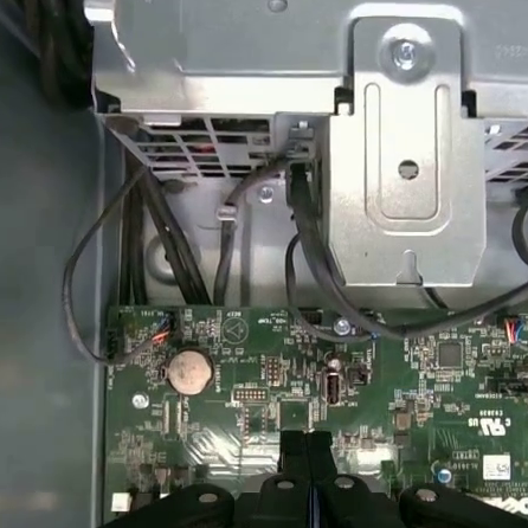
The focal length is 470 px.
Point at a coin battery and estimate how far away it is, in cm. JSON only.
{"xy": [187, 372], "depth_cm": 21.4}
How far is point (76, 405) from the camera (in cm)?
19.3
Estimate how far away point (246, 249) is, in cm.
23.8
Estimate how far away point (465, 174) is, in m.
0.144
